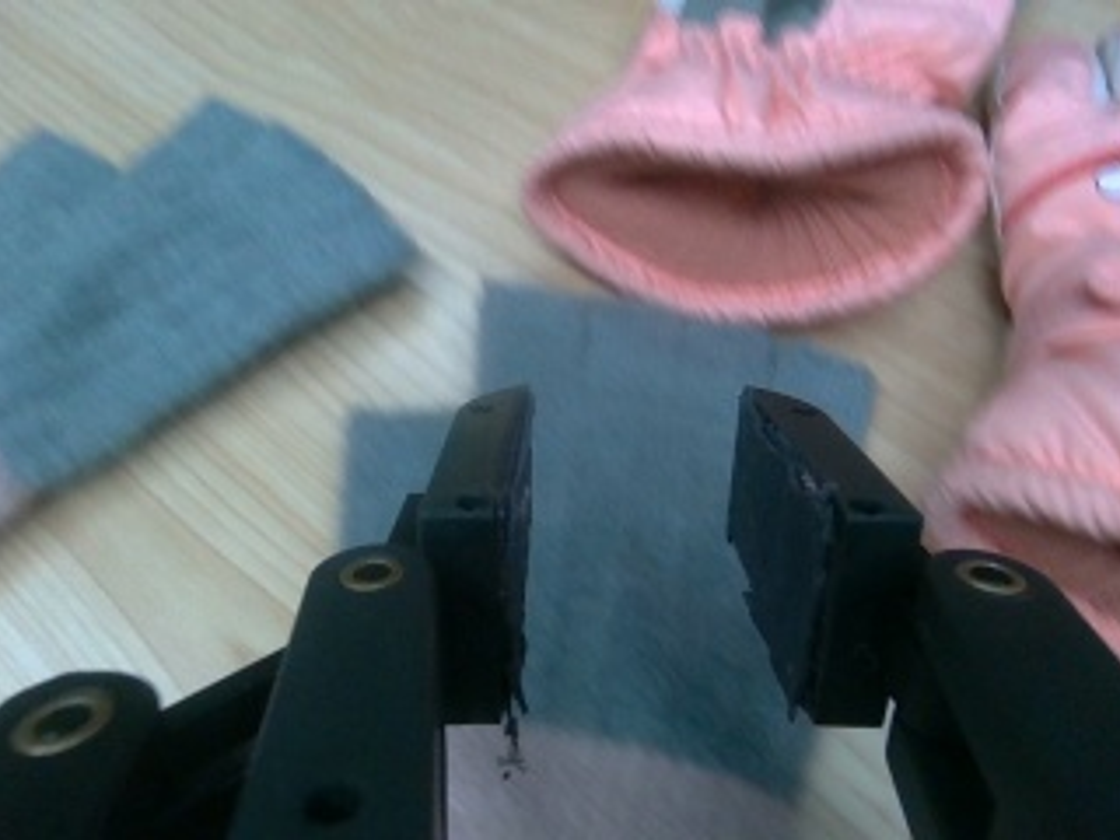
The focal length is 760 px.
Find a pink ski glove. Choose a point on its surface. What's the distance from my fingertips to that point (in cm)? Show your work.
Where the fingertips would meet: at (619, 463), depth ≈ 11.2 cm
Pink ski glove: at (757, 187), depth ≈ 17.2 cm
Forward = object depth − fingertip depth = 17.2 − 11.2 = 6.0 cm
Right of the fingertips ≈ 3.6 cm
Down from the fingertips ≈ -5.9 cm
Straight-line distance = √(forward² + right² + down²) = √(6.0² + 3.6² + (-5.9)²) = 9.2 cm
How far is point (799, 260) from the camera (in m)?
0.176
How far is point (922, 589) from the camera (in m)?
0.069
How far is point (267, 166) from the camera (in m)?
0.203
